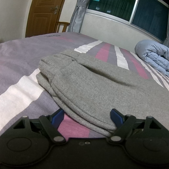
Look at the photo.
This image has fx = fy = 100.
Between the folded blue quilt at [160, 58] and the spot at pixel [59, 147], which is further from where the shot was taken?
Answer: the folded blue quilt at [160, 58]
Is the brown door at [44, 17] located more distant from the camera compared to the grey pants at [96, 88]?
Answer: yes
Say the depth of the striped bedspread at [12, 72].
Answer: 16.6cm
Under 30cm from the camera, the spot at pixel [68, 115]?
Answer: yes
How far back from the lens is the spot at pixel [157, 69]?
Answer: 69.9cm
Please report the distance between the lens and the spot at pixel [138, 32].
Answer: 131.6cm
